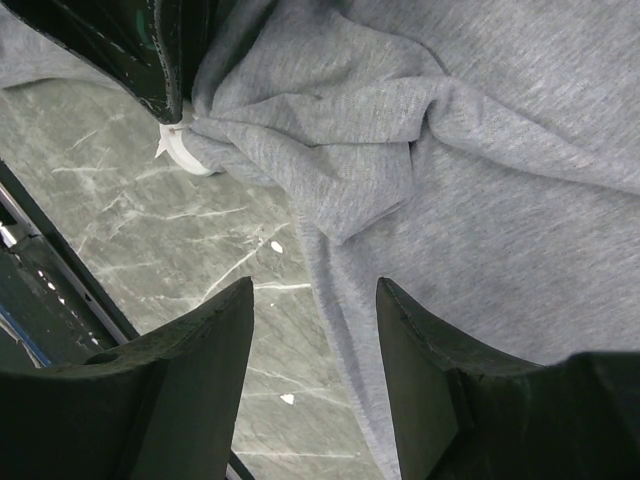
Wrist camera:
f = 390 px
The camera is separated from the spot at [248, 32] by 17.7 centimetres.
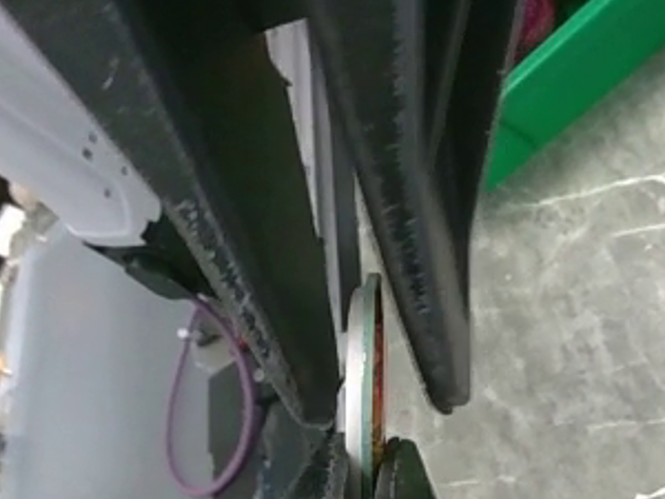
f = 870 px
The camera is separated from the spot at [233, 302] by 13.3 centimetres.
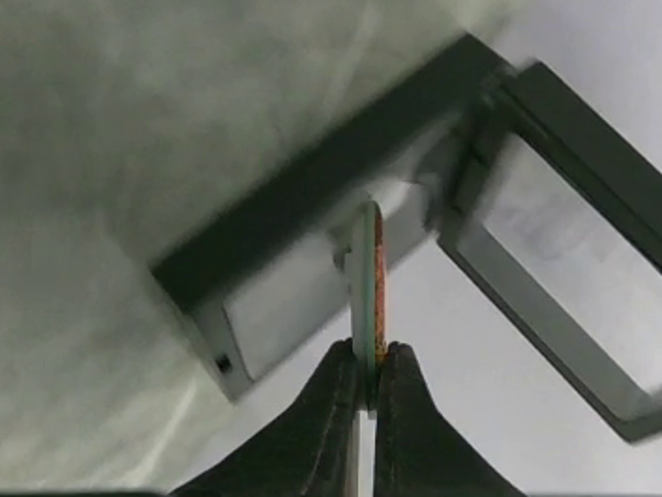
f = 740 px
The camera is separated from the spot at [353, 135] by 12.0 centimetres.
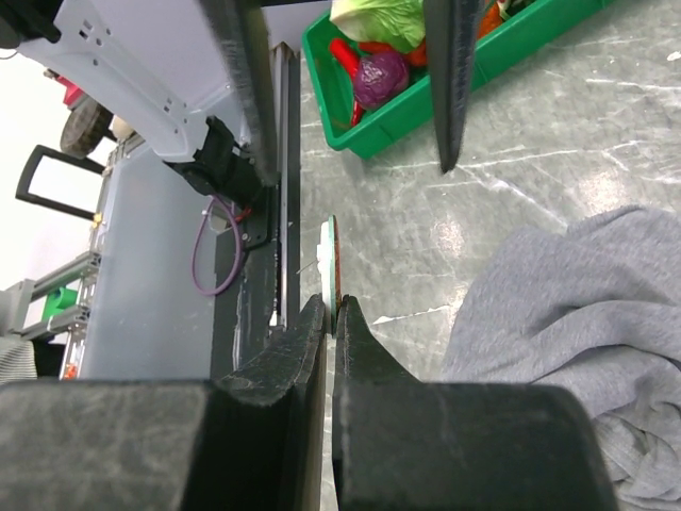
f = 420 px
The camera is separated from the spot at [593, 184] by 37.2 centimetres.
